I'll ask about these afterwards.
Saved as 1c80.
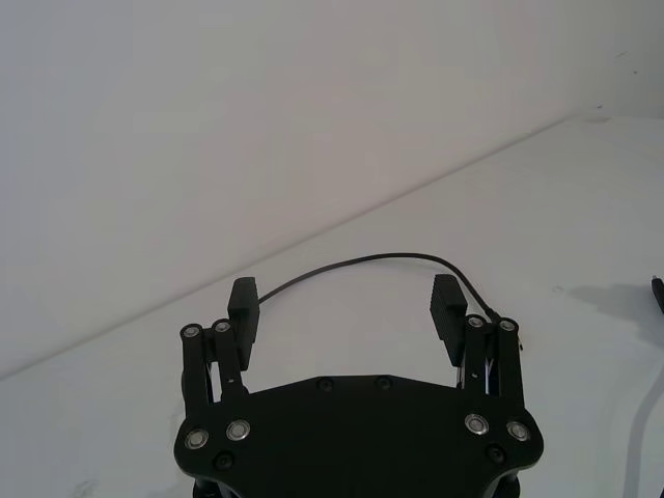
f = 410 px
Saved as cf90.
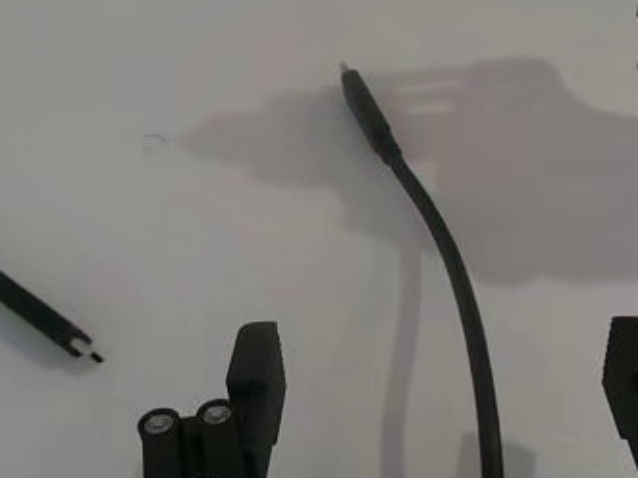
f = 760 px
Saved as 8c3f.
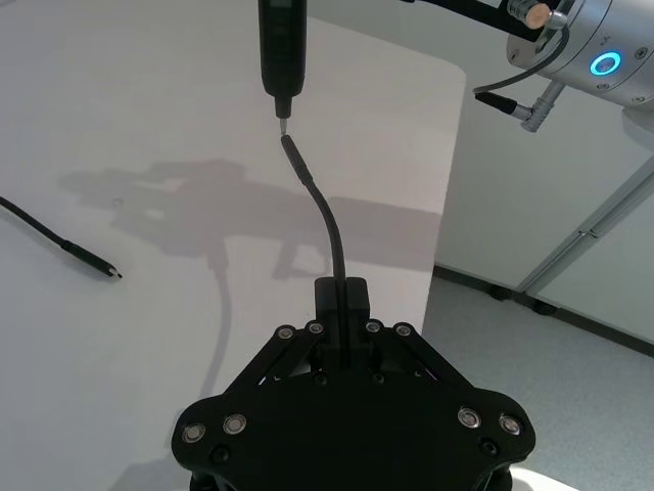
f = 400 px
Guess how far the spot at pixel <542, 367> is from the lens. 113.7 centimetres.
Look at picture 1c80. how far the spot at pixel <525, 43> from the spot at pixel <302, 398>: 60.5 centimetres.
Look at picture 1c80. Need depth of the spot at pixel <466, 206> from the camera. 49.5 centimetres.
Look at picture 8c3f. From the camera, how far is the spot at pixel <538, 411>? 106.0 centimetres.
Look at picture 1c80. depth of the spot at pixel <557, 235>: 39.7 centimetres.
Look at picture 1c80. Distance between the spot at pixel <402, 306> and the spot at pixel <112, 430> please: 26.2 centimetres.
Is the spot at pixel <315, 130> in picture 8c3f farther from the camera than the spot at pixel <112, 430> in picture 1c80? Yep.
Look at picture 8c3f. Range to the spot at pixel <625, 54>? 20.9 centimetres.
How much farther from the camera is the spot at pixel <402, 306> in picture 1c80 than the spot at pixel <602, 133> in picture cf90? 13.2 centimetres.
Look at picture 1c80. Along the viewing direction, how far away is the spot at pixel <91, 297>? 40.2 centimetres.
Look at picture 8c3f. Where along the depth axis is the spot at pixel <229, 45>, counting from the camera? 45.0 centimetres.
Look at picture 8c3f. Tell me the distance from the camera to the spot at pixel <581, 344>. 120.7 centimetres.
